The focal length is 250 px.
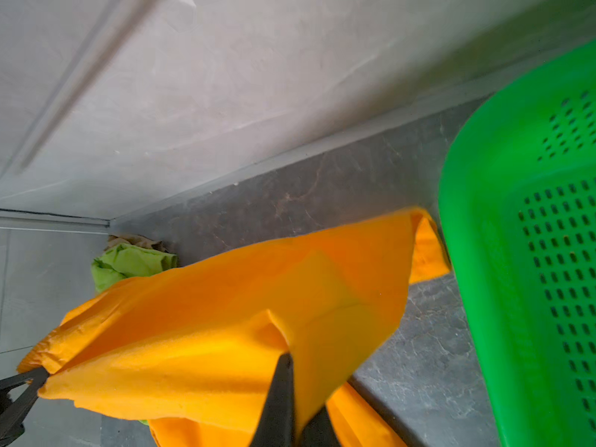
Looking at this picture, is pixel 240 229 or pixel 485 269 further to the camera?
pixel 240 229

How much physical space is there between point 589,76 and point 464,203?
7.8 cm

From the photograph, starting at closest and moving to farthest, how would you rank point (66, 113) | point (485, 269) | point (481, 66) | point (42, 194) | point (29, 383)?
point (485, 269) < point (481, 66) < point (66, 113) < point (29, 383) < point (42, 194)

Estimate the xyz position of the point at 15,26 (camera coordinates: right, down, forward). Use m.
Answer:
(-0.188, -0.124, 0.165)

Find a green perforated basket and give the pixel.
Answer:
(494,231)

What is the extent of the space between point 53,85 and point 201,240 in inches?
10.70

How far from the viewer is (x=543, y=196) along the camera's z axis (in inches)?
7.79

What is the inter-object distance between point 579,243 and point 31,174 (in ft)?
2.184

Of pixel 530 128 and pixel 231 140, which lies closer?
pixel 530 128

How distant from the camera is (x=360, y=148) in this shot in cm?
29.3

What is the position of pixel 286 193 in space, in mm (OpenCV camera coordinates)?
(-17, -38, 347)

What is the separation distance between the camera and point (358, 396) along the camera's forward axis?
0.880ft

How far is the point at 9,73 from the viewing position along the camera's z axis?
0.202 m

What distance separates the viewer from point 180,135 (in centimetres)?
31.3

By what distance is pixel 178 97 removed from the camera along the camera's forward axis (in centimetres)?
24.4

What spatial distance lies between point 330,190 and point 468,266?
0.605ft

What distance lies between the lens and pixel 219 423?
133mm

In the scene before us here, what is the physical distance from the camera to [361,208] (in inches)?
11.28
